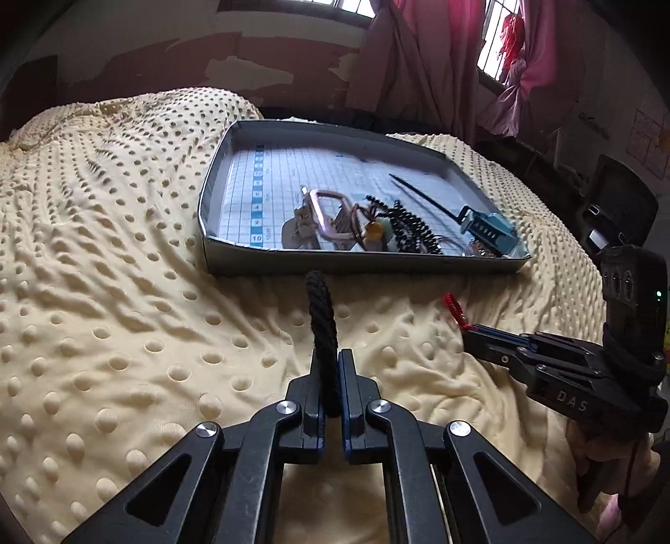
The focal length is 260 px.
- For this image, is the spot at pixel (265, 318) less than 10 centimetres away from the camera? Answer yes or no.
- No.
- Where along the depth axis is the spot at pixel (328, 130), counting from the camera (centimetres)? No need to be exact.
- 32 centimetres.
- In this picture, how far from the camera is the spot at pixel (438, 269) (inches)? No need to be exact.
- 8 inches.
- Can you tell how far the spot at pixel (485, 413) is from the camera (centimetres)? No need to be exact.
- 12 centimetres.
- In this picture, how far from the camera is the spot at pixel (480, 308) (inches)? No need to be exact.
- 8 inches.
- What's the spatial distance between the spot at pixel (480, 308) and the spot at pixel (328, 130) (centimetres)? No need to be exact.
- 30 centimetres.
